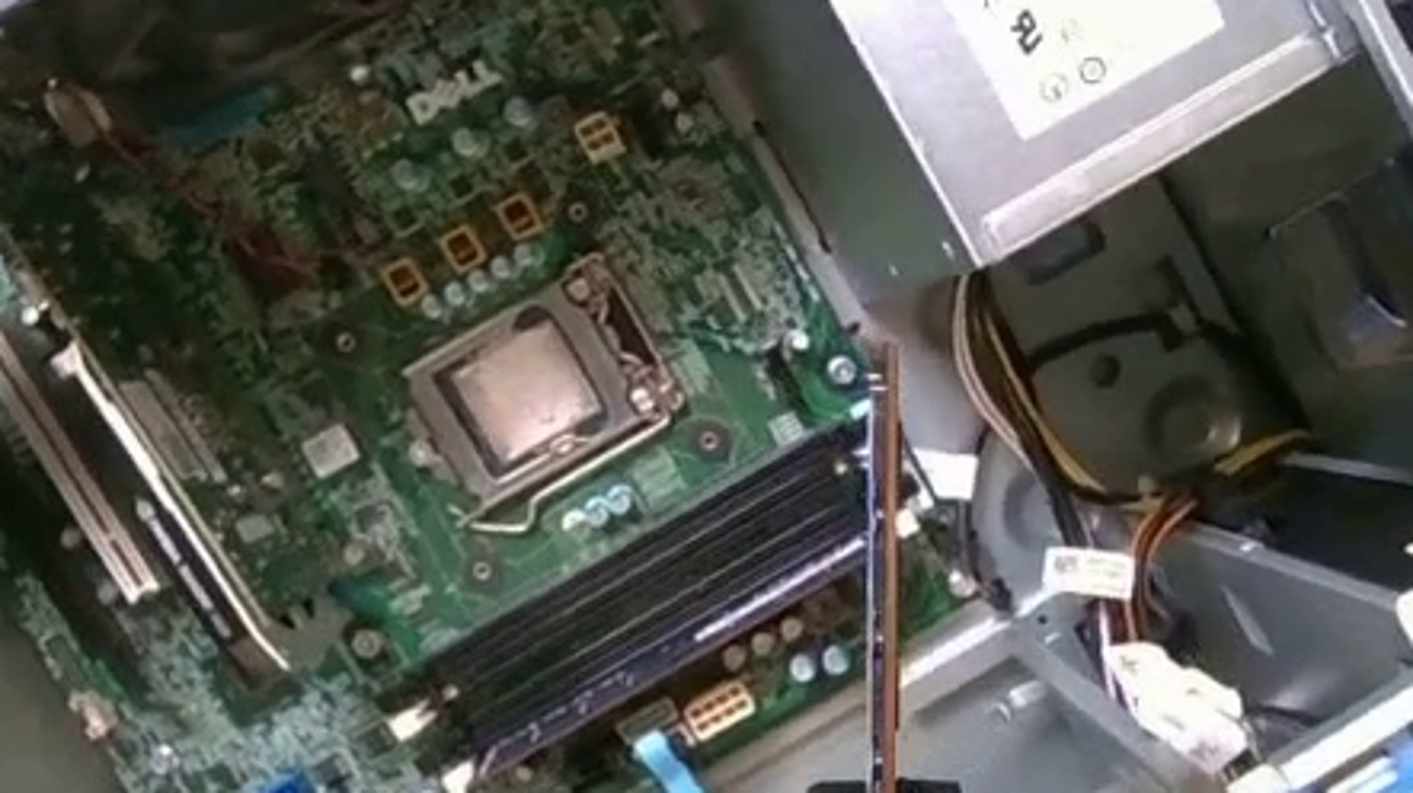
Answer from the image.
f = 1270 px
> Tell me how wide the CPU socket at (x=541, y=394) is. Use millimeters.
Maybe 67 millimetres.
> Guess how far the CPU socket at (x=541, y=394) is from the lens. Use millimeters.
About 358 millimetres.
